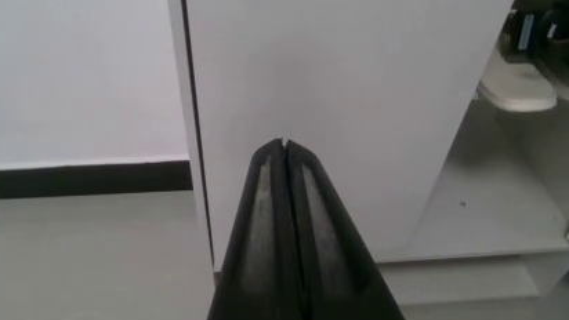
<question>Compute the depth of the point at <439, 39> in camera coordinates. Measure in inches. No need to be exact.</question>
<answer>13 in</answer>
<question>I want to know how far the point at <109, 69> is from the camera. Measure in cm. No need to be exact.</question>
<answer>58 cm</answer>
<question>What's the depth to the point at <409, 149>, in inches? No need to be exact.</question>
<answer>16 in</answer>
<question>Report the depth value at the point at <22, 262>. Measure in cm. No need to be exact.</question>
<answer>63 cm</answer>
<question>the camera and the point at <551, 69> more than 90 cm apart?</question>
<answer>no</answer>
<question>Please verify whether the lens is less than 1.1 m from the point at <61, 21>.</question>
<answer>yes</answer>
